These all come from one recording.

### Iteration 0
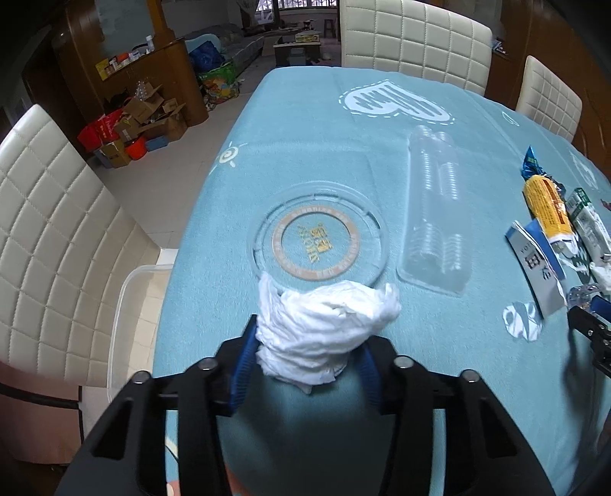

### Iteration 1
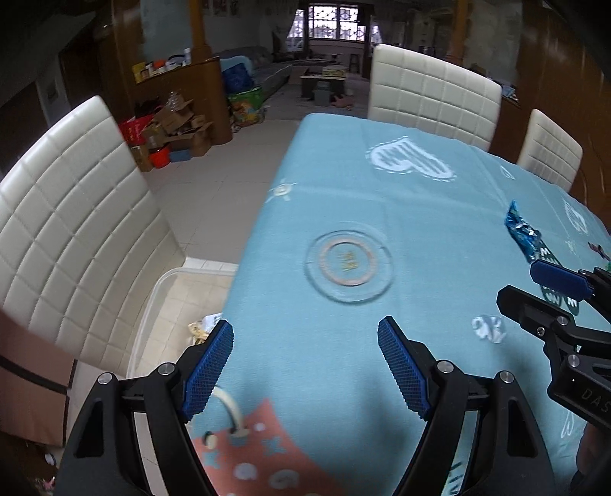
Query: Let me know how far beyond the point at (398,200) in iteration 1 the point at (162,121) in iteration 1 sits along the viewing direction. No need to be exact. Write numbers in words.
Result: One hundred twenty-one centimetres
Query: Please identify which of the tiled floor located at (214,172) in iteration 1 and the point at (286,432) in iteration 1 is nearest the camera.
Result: The point at (286,432) in iteration 1
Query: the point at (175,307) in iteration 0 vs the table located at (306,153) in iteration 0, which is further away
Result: The table located at (306,153) in iteration 0
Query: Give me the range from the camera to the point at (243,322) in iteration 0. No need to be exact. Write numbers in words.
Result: Thirteen centimetres
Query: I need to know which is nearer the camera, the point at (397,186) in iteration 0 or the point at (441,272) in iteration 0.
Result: The point at (441,272) in iteration 0
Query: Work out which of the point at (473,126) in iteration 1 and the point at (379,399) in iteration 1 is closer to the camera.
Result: The point at (379,399) in iteration 1
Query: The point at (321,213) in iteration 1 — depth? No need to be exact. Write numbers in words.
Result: Twenty-seven centimetres
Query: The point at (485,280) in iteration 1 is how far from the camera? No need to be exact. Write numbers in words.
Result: Twenty-one centimetres
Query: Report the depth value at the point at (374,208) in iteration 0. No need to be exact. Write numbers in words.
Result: Seventeen centimetres
